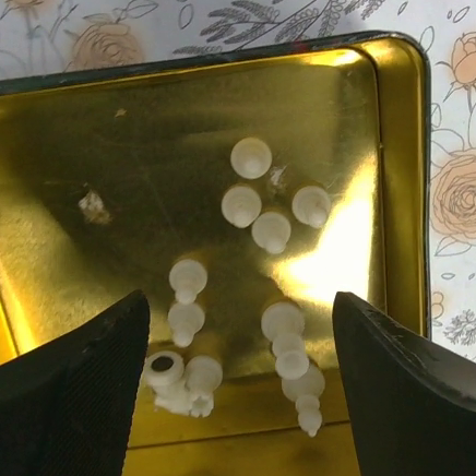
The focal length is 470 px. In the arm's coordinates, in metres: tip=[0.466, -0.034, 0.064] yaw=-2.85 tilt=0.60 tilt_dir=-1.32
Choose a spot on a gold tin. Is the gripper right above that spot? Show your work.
Gold tin: at (48, 180)
Spot straight below the gripper: (240, 253)
Error right in the image: about -0.077 m
Error up in the image: about 0.032 m
Image right, in the arm's axes = (cos(yaw), sin(yaw)) = (cos(-2.85), sin(-2.85)) = (-0.958, -0.287)
Image up, in the arm's axes = (-sin(yaw), cos(yaw)) = (0.287, -0.958)
Move = error right * image right + error up * image up = -0.077 * (-0.958, -0.287) + 0.032 * (0.287, -0.958) = (0.083, -0.009) m
Goal = tip + move = (0.466, -0.034) + (0.083, -0.009) = (0.549, -0.043) m
Length of the move = sqrt(0.083^2 + (-0.009)^2) = 0.083 m
Lined up (within 0.02 m)? 0.083 >= 0.02, so no
